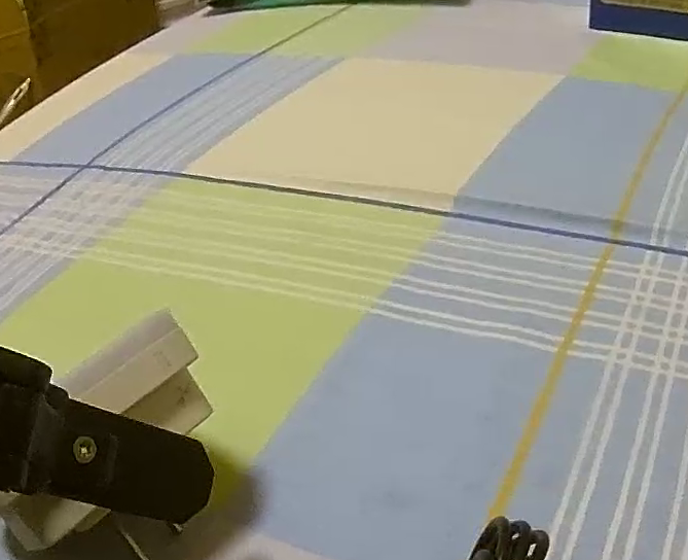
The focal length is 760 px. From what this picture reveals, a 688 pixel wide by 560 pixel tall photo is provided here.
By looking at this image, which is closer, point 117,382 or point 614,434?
point 117,382

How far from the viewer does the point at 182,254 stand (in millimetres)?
320

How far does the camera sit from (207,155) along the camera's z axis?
400mm

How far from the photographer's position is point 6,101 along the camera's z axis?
114.0 cm

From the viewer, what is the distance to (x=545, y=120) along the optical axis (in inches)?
15.17

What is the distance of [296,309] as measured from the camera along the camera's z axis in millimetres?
274

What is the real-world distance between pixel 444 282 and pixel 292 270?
0.060m

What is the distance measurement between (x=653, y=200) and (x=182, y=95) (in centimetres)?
30.7

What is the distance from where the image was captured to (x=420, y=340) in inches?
9.87

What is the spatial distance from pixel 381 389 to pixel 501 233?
9.8 cm

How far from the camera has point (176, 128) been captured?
44.2cm

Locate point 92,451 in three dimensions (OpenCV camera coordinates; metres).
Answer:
(-0.049, 0.030, 0.139)

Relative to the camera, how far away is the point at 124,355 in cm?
17.2

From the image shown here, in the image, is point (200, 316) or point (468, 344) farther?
point (200, 316)

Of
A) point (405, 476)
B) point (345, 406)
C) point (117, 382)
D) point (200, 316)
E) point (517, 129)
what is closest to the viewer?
point (117, 382)

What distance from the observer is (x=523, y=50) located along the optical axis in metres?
0.480

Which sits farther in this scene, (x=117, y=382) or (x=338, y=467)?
(x=338, y=467)

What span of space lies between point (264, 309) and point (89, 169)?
0.194m

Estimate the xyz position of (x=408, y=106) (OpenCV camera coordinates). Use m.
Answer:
(0.033, -0.096, 0.417)

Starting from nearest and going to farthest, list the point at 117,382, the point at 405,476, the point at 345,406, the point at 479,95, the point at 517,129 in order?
the point at 117,382, the point at 405,476, the point at 345,406, the point at 517,129, the point at 479,95

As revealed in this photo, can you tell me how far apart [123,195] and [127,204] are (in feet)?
0.043

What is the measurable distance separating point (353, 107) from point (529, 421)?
259mm

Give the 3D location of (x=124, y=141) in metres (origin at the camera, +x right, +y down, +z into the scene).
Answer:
(-0.130, -0.084, 0.438)
